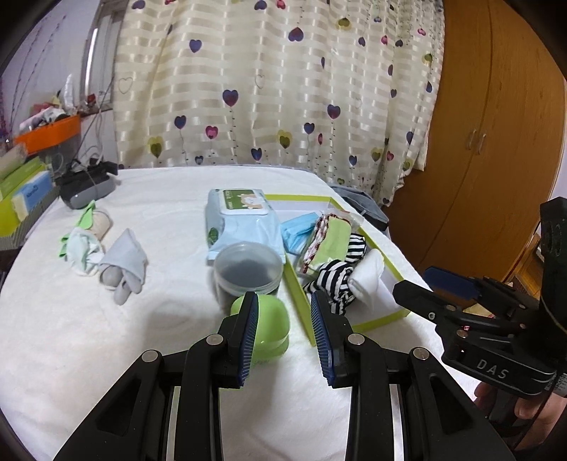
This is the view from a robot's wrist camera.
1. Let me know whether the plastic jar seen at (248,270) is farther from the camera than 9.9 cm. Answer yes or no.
yes
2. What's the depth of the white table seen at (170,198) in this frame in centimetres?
~39.9 cm
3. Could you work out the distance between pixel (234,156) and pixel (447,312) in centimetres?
~81.5 cm
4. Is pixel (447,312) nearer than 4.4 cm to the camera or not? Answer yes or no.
no
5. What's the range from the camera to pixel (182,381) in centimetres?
~5.3 cm
